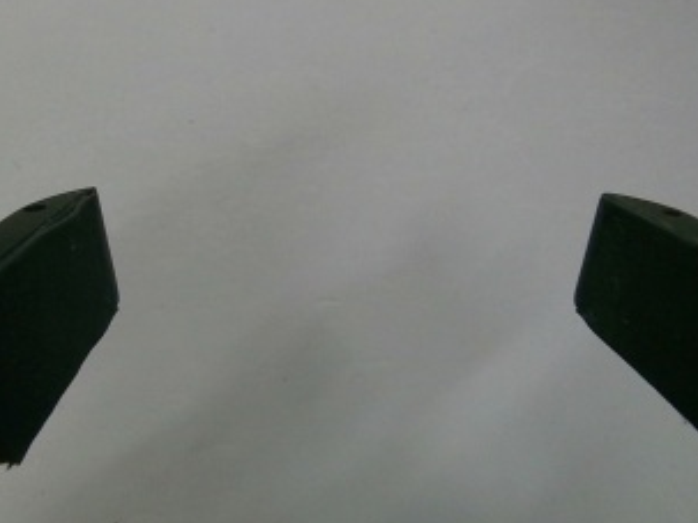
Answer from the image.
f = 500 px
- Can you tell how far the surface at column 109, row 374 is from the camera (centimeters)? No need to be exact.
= 14
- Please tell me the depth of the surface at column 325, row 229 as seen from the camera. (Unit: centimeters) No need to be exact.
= 17
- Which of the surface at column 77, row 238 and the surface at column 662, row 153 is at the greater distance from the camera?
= surface at column 662, row 153
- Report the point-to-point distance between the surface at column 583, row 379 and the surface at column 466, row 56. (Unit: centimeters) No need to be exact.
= 13
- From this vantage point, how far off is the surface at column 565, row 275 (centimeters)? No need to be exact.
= 17
